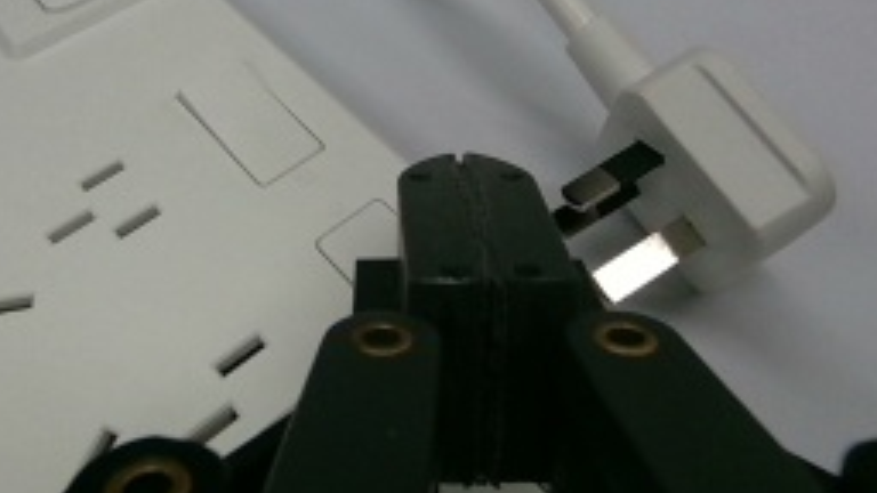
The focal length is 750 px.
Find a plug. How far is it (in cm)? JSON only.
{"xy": [721, 183], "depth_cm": 11.5}
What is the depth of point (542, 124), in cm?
16.7
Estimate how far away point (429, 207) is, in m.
0.092
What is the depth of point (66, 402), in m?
0.105
